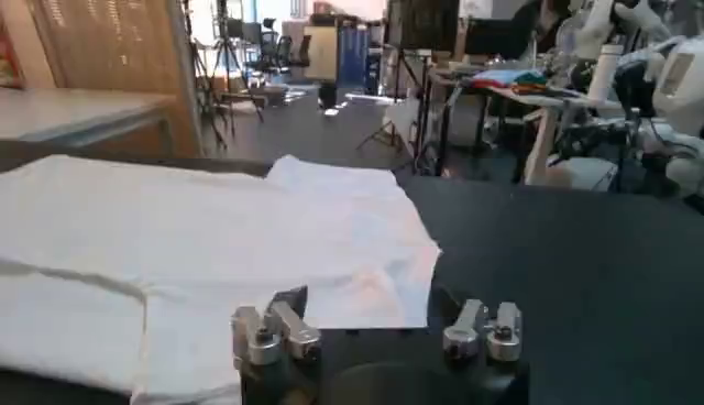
The picture puts pixel (x=138, y=132) at a depth of 107 centimeters.
In camera coordinates, pixel (x=99, y=22) has a depth of 132 centimeters.
Pixel (x=125, y=48) lies at a distance from pixel (x=506, y=288) of about 157 centimeters.
The real-world distance between pixel (x=52, y=124) and pixel (x=138, y=360) is approximately 85 centimeters.
distance from pixel (x=547, y=137) to pixel (x=138, y=132) is roughly 153 centimeters
When pixel (x=125, y=48) and pixel (x=52, y=124) are compared by camera distance, the farther is pixel (x=125, y=48).
Of pixel (x=506, y=288) and pixel (x=138, y=360), the lower depth value goes to pixel (x=138, y=360).
